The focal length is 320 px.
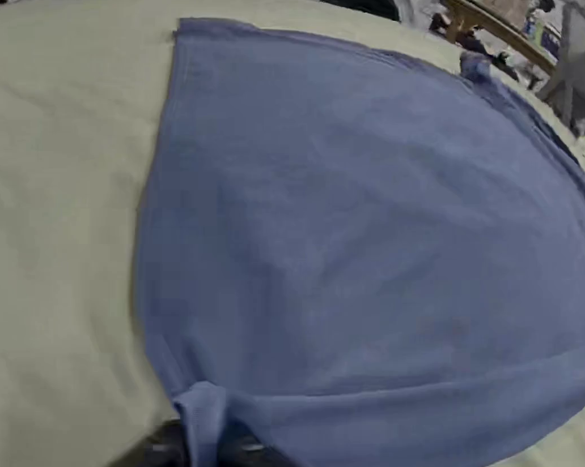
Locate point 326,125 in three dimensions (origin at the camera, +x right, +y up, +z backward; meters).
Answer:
(0.028, 0.079, -0.236)

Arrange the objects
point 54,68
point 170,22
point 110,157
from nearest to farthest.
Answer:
point 110,157 → point 54,68 → point 170,22

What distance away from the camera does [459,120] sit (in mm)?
343

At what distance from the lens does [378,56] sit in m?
0.41

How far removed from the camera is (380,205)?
202 mm

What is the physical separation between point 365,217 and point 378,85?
0.21 m

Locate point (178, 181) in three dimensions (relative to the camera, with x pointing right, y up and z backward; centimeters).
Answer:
(-6.0, 3.0, -16.7)

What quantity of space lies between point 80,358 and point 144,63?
25.5 cm

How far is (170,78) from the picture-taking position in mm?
232

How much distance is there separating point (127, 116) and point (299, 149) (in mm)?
114

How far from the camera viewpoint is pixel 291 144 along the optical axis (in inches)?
8.19

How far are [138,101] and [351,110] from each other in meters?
0.17

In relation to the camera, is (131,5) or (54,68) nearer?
(54,68)

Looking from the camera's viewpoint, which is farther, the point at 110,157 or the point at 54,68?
the point at 54,68

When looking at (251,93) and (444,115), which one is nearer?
(251,93)

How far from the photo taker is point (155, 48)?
274mm

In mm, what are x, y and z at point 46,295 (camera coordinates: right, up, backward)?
(-107, -25, -112)

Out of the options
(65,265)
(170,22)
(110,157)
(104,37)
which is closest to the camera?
(65,265)

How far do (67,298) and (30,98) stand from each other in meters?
0.19

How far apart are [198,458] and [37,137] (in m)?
0.21

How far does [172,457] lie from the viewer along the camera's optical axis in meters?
0.07

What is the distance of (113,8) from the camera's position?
0.39m

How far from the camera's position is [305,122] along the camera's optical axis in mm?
230
